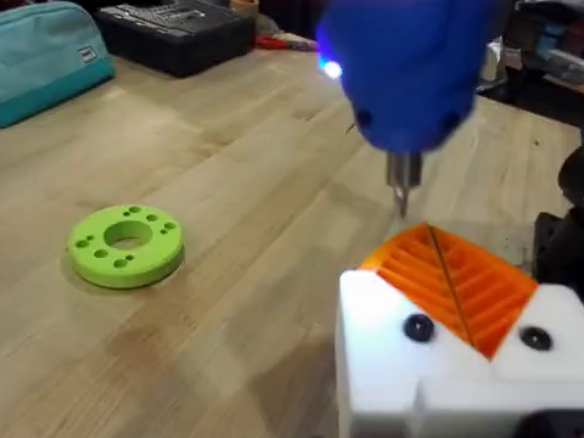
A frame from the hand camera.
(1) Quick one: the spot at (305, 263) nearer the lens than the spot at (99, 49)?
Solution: yep
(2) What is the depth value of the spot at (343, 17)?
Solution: The spot at (343, 17) sits about 11.7 cm away.
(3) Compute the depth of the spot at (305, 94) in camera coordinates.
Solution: Roughly 73.0 cm from the viewpoint.
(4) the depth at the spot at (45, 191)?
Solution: The spot at (45, 191) sits about 43.8 cm away.
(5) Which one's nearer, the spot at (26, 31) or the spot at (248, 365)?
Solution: The spot at (248, 365), by the look of it.
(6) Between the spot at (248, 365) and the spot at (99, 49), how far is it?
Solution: Looks like 52.5 cm.
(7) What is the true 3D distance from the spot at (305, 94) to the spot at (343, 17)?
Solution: My estimate is 63.1 cm.
